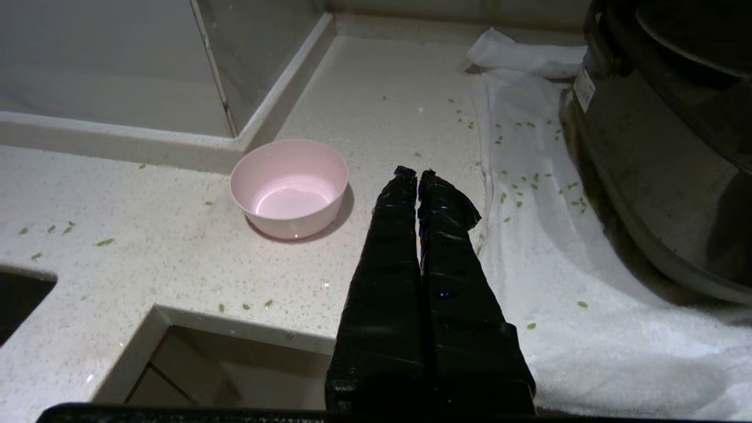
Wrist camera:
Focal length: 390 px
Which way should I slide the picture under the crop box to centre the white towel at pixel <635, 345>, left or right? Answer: left
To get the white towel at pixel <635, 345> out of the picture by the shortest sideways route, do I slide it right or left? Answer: right
